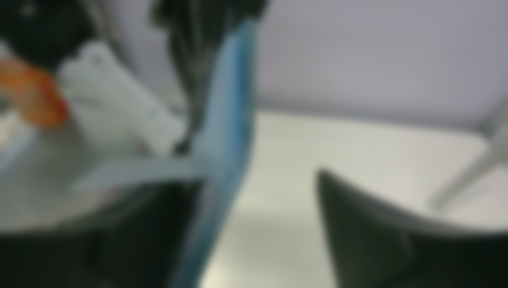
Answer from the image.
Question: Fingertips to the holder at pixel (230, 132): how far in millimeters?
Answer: 39 millimeters

